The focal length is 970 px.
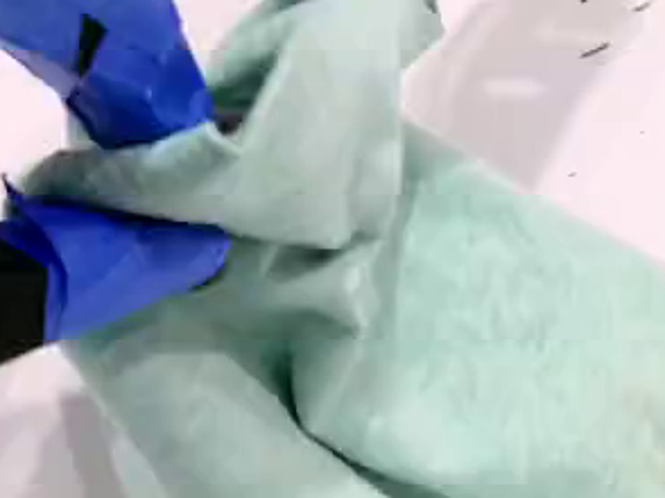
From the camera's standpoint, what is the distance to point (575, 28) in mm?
335

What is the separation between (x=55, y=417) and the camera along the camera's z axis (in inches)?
9.83

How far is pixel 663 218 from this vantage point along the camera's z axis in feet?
0.851

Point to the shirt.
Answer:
[487, 406]

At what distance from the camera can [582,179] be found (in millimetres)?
277
